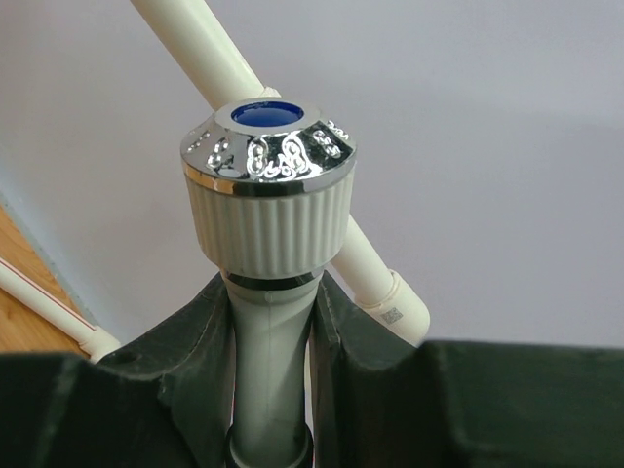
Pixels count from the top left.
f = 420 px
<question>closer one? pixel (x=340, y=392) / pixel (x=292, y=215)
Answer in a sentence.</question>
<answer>Of the two, pixel (x=340, y=392) and pixel (x=292, y=215), the one nearest the camera is pixel (x=340, y=392).</answer>
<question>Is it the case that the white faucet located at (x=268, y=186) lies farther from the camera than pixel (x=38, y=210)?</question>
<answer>nope</answer>
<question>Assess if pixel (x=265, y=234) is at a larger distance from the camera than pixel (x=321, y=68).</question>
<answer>nope</answer>
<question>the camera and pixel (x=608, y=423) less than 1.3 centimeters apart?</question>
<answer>nope</answer>
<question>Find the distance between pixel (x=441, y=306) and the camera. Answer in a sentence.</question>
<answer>Seen from the camera, pixel (x=441, y=306) lies at a depth of 53.4 centimeters.</answer>
